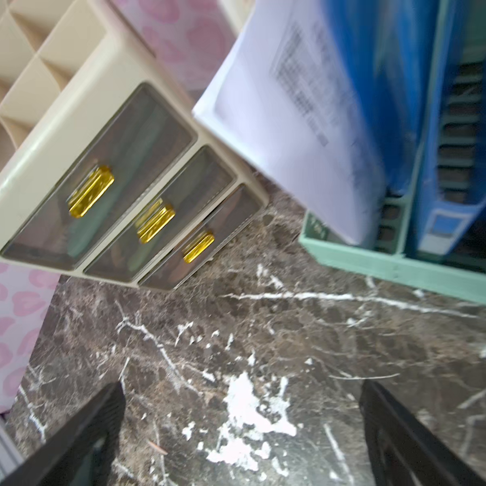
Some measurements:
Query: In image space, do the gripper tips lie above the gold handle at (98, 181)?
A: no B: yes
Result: A
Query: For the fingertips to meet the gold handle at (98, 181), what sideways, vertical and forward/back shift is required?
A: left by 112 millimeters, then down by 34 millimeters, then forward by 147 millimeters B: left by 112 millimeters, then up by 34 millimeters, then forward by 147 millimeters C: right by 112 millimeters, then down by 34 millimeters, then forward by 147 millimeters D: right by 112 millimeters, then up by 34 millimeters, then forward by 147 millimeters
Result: B
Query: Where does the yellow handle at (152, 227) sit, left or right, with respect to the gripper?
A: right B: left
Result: B
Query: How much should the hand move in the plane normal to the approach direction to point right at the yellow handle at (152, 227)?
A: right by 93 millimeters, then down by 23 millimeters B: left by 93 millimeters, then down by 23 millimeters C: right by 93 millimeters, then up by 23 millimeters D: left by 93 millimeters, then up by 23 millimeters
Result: B
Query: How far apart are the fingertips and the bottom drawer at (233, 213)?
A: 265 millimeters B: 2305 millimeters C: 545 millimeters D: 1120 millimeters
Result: A
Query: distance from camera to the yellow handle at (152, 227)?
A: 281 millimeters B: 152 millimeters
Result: A
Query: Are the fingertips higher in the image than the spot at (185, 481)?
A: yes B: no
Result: A
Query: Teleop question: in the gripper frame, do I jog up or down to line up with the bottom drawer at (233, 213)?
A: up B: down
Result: B
